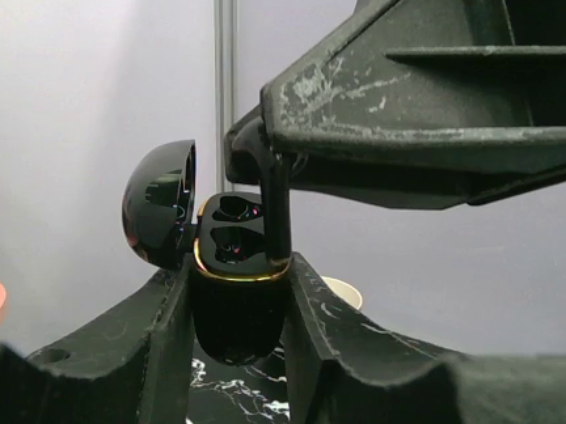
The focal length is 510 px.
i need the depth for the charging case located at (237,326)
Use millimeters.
120 millimeters
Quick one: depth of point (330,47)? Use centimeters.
10.8 centimeters
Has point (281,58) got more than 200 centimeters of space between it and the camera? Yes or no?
no
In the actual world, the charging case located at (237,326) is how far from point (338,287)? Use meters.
0.718 meters
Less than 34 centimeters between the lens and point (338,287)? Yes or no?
no
